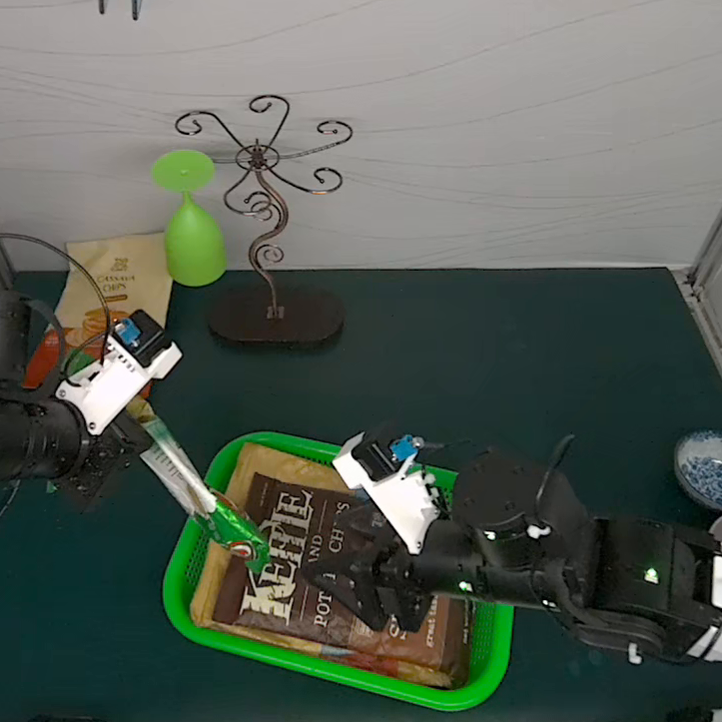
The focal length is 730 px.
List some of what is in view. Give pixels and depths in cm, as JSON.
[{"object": "dark metal ornament stand", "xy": [271, 315], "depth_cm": 116.7}]
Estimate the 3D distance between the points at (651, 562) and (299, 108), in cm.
76.4
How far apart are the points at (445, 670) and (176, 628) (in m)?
0.291
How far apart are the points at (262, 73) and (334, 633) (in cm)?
70.6
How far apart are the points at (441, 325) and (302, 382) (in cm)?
25.0
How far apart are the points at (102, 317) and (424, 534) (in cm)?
77.8
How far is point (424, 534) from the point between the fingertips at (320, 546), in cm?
11.1
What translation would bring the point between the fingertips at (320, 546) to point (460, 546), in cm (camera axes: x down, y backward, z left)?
-2.5, 9.1, -10.4
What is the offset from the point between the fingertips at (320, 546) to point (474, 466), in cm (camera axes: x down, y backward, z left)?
-9.1, 13.3, -10.6
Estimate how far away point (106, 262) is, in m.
1.200
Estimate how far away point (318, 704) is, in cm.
74.3
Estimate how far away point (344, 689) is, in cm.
74.4
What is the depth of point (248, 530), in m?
0.623
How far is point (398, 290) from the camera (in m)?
1.226
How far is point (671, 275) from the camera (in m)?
1.275
